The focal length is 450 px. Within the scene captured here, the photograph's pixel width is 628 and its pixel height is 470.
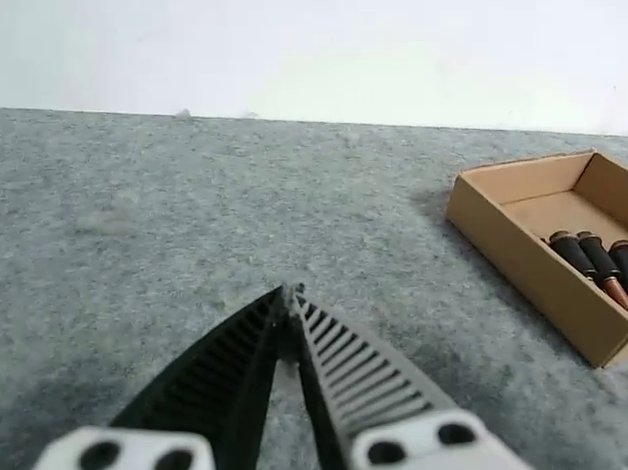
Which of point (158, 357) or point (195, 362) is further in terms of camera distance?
point (158, 357)

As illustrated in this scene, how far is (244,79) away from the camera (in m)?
0.431

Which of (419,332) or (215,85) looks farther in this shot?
(215,85)

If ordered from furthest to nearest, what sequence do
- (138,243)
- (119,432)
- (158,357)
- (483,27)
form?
(483,27)
(138,243)
(158,357)
(119,432)

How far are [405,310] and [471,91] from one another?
0.963 ft

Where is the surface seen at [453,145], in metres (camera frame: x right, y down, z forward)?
(0.142, -0.091, 0.460)

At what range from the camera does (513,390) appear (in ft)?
0.797

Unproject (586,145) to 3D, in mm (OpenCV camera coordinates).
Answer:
(299, -99, 498)

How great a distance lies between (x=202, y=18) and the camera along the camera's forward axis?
1.289 feet

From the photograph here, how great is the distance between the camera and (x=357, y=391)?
89 millimetres

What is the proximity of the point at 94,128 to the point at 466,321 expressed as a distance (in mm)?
352

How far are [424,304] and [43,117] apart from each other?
0.374 metres

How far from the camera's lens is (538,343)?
0.887 feet

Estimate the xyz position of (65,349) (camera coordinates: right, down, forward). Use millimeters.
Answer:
(-128, 59, 233)

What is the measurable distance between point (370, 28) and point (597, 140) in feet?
0.977

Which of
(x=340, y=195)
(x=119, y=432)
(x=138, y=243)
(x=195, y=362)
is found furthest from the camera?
(x=340, y=195)

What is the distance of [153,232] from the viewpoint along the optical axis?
31.0 centimetres

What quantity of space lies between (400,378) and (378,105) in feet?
1.350

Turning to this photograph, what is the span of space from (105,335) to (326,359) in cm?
18.4

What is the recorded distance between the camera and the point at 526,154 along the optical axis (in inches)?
18.26

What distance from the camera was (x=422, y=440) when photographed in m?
0.073

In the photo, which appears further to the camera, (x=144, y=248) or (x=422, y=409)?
(x=144, y=248)

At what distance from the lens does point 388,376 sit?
0.092 meters
